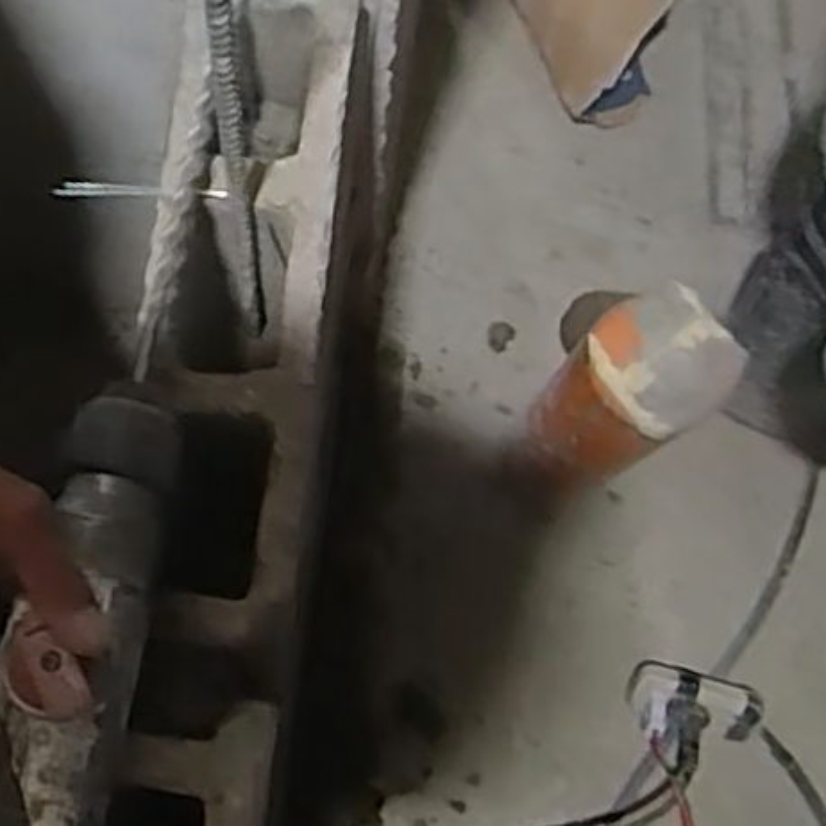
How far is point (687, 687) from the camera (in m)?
1.06
